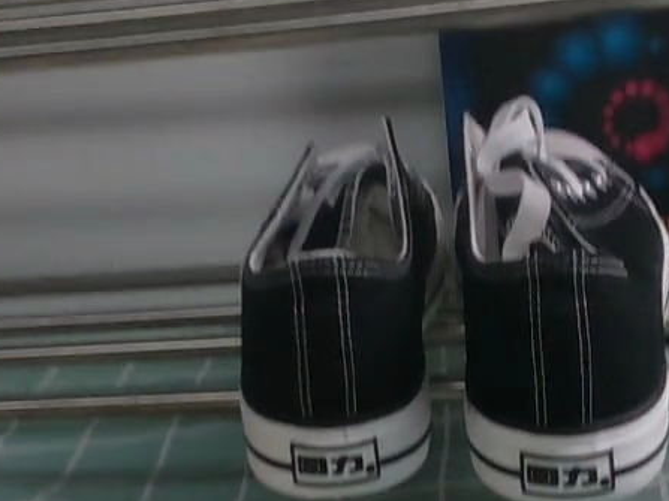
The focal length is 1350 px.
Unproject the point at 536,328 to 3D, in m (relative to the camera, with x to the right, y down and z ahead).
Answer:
(0.067, 0.026, 0.450)

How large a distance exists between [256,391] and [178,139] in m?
0.33

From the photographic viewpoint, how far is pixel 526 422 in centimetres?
45.4

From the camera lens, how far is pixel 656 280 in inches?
18.44

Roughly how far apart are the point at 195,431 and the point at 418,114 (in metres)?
0.22

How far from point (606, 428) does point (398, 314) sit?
0.262ft

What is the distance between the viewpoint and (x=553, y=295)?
0.45m

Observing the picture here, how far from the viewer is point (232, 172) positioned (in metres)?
0.79

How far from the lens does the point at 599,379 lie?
1.468 ft

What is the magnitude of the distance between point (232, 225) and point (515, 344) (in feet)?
1.20

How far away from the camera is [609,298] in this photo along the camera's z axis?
448mm

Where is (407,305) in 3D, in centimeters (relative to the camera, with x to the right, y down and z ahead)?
(2.6, 1.9, 47.5)

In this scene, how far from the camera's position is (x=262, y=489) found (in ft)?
2.07

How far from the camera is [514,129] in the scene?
0.55 metres

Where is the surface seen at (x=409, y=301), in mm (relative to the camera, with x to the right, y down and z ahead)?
(26, 18, 475)

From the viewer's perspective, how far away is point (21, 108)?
2.583 feet

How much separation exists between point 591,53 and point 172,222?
26.3cm

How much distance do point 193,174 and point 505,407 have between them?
14.62 inches
